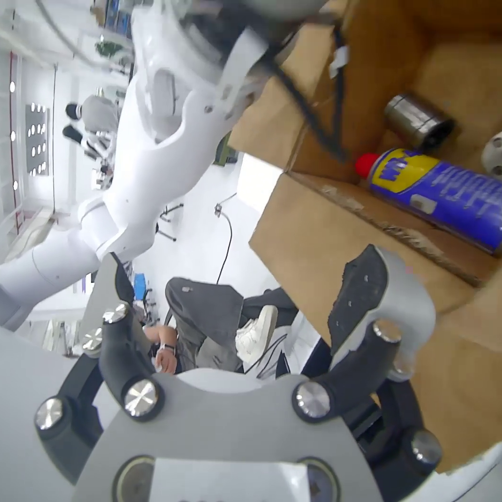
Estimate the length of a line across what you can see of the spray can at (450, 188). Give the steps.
True span ≈ 6.2 cm
Edges: (434, 223), (461, 168)
Span in the image = sqrt((461 - 434)^2 + (223 - 168)^2) = 61 px
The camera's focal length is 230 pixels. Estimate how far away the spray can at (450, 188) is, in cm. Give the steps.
Depth = focal length * true span / span in the image = 230 * 6.2 / 61 = 23.4 cm
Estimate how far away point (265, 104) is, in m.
0.33
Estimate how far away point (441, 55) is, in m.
0.26
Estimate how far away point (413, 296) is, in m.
0.07
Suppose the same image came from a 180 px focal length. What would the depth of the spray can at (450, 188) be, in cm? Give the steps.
Depth = focal length * true span / span in the image = 180 * 6.2 / 61 = 18.3 cm
